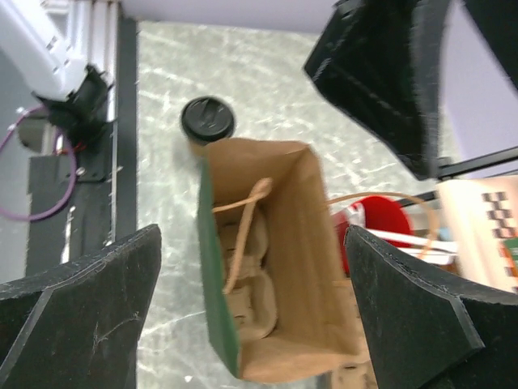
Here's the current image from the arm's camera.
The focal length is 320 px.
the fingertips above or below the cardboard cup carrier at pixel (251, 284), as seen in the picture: Above.
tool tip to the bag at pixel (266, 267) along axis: 15.8 cm.
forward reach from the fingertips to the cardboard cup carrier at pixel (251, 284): 13.4 cm.
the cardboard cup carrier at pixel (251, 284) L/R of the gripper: Left.
